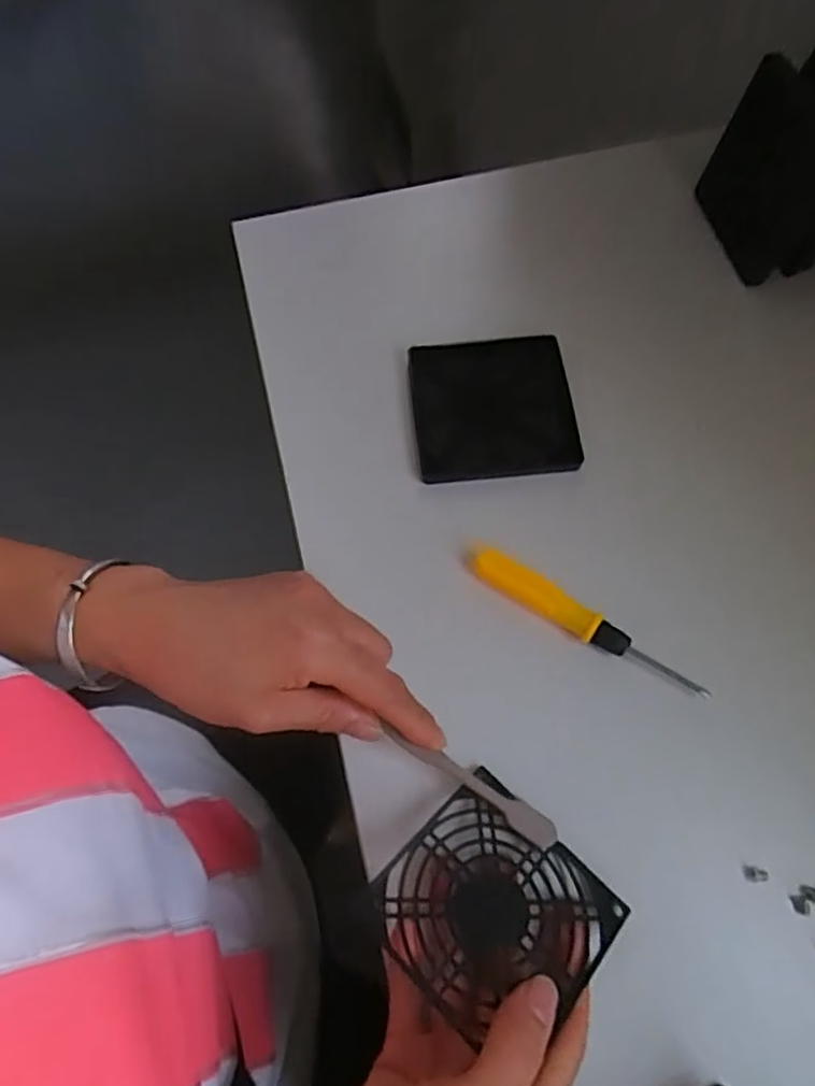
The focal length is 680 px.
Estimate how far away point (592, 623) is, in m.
0.35
